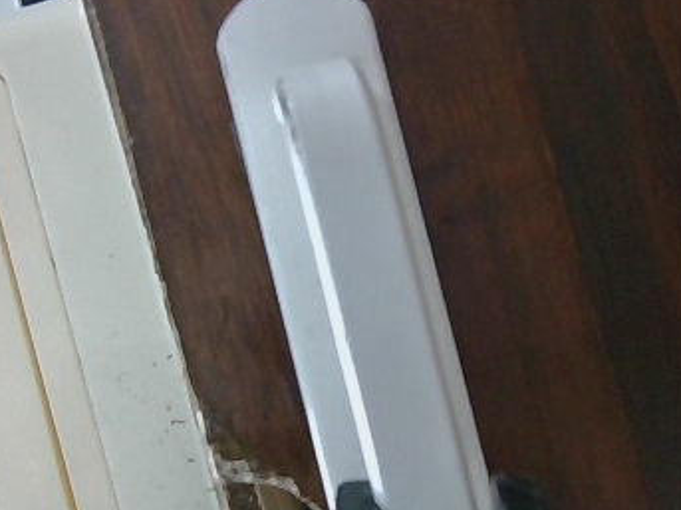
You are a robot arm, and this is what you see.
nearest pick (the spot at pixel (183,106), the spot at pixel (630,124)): spot at pixel (183,106)
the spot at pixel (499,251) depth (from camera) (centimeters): 18.7
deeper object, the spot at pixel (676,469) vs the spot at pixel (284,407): spot at pixel (676,469)
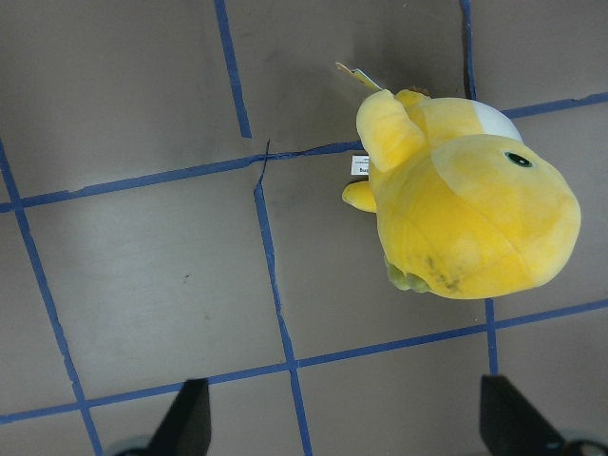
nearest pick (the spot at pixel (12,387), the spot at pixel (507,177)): spot at pixel (507,177)
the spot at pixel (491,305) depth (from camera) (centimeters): 51.1
